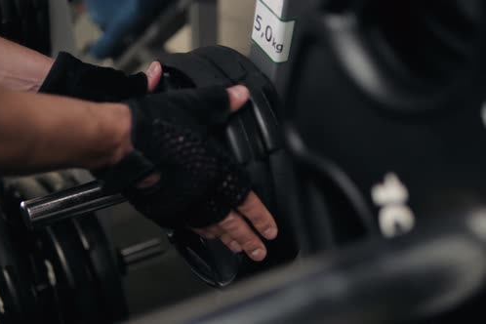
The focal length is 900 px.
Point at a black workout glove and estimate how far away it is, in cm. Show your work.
Location: (181, 159)
Edge pixels: (173, 93), (186, 225)
Span in pixels = √((186 - 173)² + (225 - 93)²) = 133 px
Actual span ≈ 13.0 cm
Depth = focal length · actual span / span in pixels = 900 · 13.0 / 133 = 88.0 cm
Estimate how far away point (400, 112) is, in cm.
65.2
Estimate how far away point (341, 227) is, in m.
0.710
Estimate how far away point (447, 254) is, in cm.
60.8
